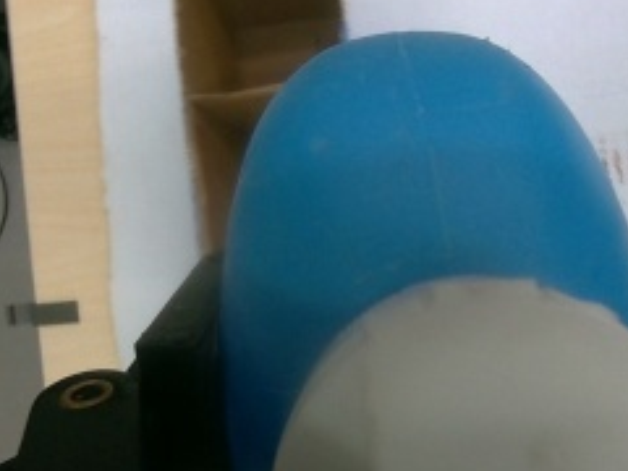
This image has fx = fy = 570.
> Find out if the box @ column 252, row 22 is farther than 30 centimetres from the camera
Yes
> Roughly how far is the box @ column 252, row 22 from pixel column 522, row 32 in the actual scene? Measure in centimeters. Tell me briefly.
About 23.3 centimetres.
> What's the spatial distance between pixel column 87, row 95 and pixel column 6, row 142? Measure in centimeters. Tell me briefly.
About 83.4 centimetres.
> Looking at this photo, what's the depth of pixel column 184, row 388? Measure in centimeters. Answer in a sentence.
I'd say 8.6 centimetres.
> I'd like the distance from the camera to pixel column 6, row 142. Measure in centimeters. Answer in a sentence.
Pixel column 6, row 142 sits about 126.1 centimetres away.
